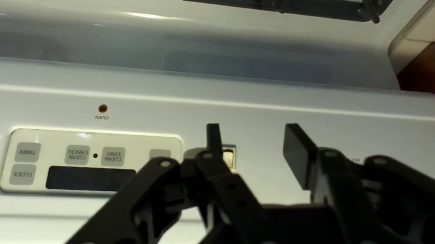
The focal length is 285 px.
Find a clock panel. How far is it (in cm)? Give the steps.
Location: (56, 158)
Edges: (89, 194), (92, 132)
Size in the image = sqrt((92 - 89)^2 + (194 - 132)^2) = 62 px
Physical size: about 5.2 cm
Distance = focal length * physical size / size in the image = 285 * 5.2 / 62 = 23.9 cm
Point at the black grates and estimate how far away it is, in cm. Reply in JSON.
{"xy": [313, 6], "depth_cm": 35.1}
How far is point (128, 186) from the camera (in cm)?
10.4
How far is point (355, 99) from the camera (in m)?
0.292
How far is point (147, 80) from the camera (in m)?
0.268
